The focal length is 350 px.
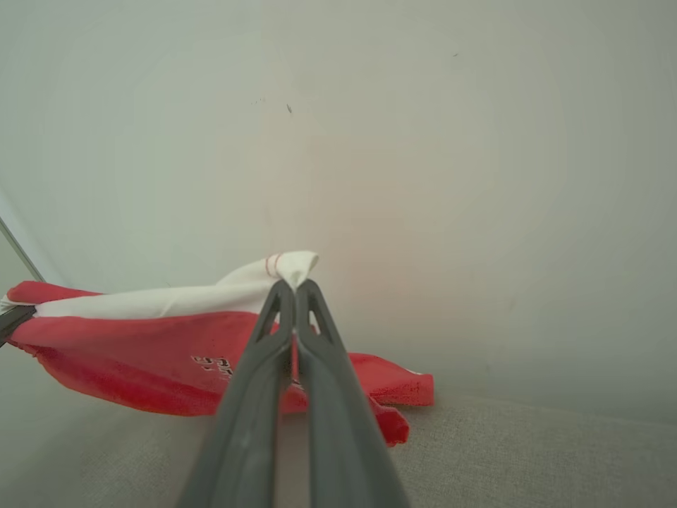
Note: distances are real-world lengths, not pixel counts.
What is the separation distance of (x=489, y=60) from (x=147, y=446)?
17.32 inches

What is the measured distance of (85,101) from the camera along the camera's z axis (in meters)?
0.472

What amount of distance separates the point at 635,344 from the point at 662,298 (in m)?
0.050

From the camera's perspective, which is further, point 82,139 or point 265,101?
point 82,139

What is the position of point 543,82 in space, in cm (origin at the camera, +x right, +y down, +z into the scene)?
(13.9, -11.7, 24.5)

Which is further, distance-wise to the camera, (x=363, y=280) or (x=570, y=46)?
(x=363, y=280)

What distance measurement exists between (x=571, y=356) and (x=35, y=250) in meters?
1.045

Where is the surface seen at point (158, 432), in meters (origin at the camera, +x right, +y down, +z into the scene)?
(-0.181, 0.181, 0.330)

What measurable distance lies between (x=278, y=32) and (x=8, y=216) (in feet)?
2.695

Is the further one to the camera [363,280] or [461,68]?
[363,280]

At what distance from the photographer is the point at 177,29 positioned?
34.7 centimetres

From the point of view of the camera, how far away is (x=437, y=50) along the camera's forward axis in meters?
0.262

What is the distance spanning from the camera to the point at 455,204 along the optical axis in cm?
31.4

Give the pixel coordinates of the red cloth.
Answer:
(151,352)

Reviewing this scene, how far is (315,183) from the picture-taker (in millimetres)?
369

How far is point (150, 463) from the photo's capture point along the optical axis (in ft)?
0.969

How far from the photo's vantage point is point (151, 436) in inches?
12.87

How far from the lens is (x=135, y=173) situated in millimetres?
512
